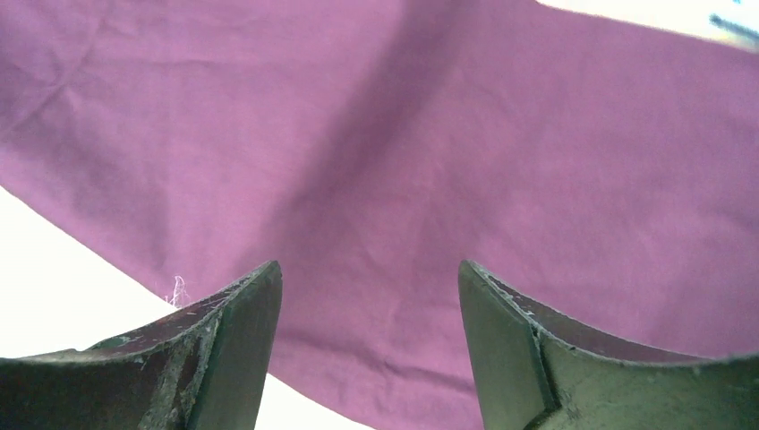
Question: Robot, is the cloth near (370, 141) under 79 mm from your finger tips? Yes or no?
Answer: No

